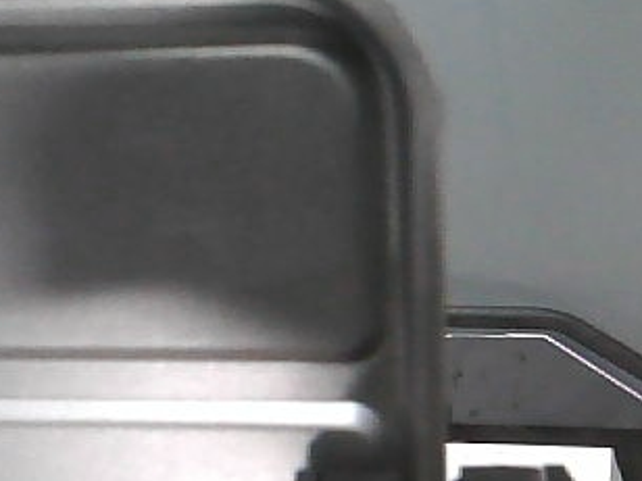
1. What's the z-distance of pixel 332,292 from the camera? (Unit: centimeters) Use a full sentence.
The distance between the lens and pixel 332,292 is 14.2 cm.
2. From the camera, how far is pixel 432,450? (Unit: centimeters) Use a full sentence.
From where the picture was taken, pixel 432,450 is about 12.9 cm away.
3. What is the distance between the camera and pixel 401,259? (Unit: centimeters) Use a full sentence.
In this image, the depth of pixel 401,259 is roughly 13.5 cm.
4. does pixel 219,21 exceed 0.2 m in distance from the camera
no
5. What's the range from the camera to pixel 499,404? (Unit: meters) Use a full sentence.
Measured from the camera, pixel 499,404 is 1.096 m away.
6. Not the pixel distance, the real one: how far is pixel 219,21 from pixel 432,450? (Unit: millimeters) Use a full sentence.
The estimated distance from pixel 432,450 to pixel 219,21 is 61 mm.
